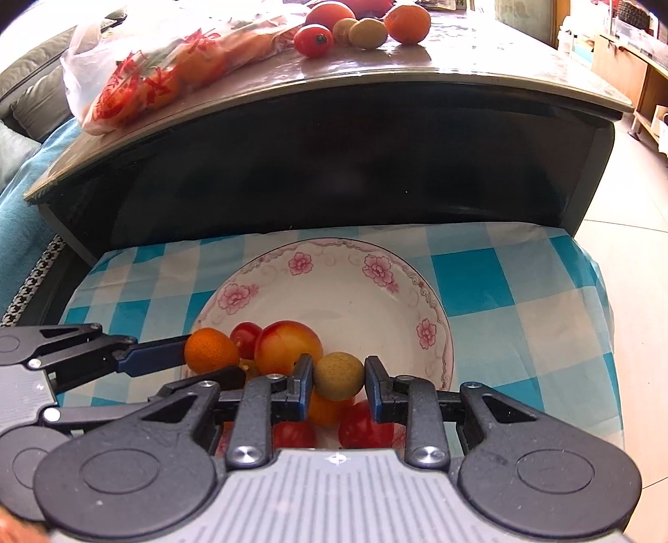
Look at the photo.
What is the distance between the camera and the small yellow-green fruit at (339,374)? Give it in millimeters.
The depth is 123 mm.

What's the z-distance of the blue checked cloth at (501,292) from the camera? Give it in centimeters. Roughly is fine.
About 21 cm from the camera.

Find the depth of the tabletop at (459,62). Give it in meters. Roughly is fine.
Approximately 0.14 m.

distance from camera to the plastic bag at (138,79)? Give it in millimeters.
Looks like 171 mm.

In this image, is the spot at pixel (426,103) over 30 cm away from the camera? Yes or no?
No

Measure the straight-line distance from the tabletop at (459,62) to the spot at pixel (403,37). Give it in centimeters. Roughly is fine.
6 cm

